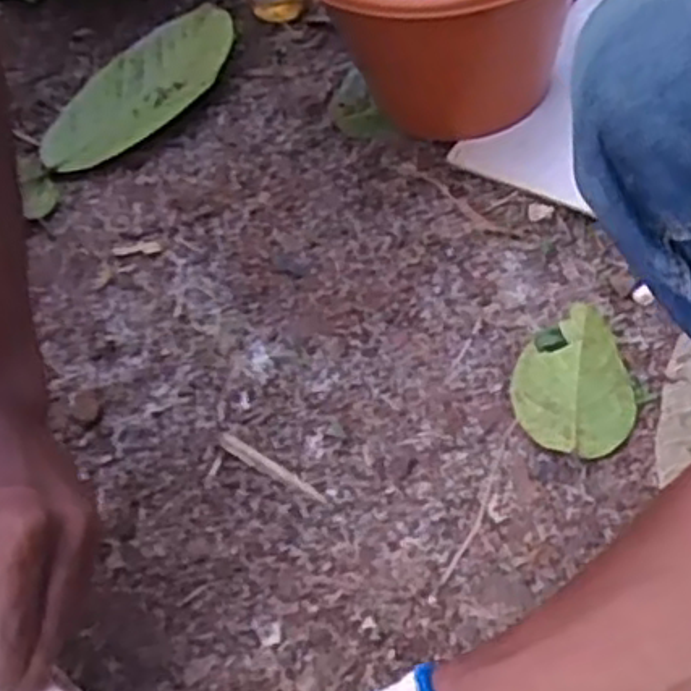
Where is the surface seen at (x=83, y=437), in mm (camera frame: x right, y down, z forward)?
(-169, 60, 654)

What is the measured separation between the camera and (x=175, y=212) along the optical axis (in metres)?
0.770

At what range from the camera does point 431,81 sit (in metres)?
0.908

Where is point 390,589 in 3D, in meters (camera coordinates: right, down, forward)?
(0.028, 0.145, 0.586)

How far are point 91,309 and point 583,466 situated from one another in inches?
14.24

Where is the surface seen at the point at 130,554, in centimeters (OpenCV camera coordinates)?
(-13.0, 12.7, 61.4)

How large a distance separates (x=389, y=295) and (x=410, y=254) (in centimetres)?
4.2

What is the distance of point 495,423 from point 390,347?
95 mm

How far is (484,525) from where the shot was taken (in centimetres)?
60.7

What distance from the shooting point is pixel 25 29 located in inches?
34.44

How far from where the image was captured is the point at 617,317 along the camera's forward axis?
0.702 m

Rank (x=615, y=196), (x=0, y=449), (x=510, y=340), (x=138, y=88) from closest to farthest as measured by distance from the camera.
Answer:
(x=615, y=196), (x=0, y=449), (x=510, y=340), (x=138, y=88)

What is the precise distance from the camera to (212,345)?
0.693 meters

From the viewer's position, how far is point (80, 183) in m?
0.789

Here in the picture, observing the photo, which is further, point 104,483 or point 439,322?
point 439,322

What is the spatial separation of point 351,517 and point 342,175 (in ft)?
0.981

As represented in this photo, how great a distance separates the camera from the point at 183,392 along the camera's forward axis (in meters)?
0.675

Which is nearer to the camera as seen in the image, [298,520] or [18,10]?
[298,520]

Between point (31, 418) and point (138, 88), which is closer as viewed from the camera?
point (31, 418)

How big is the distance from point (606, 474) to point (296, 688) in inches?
9.15

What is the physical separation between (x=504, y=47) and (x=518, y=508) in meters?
0.466

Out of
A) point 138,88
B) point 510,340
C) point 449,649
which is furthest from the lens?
point 138,88

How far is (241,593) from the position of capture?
0.590 metres
